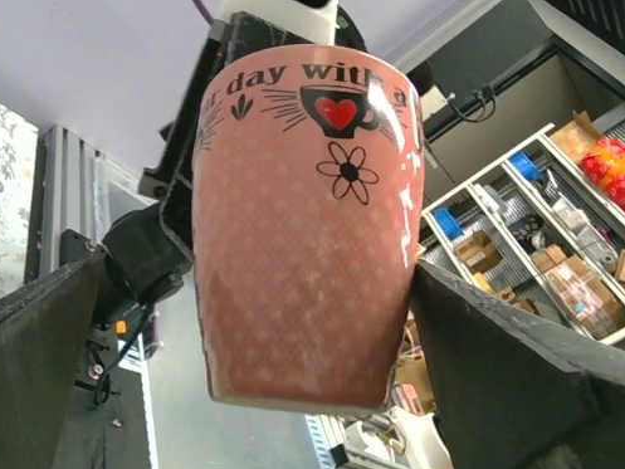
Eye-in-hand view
Input: Is the mug at column 307, row 133 at a distance of less than 2 centimeters from the tips of the gripper fingers?
Output: Nope
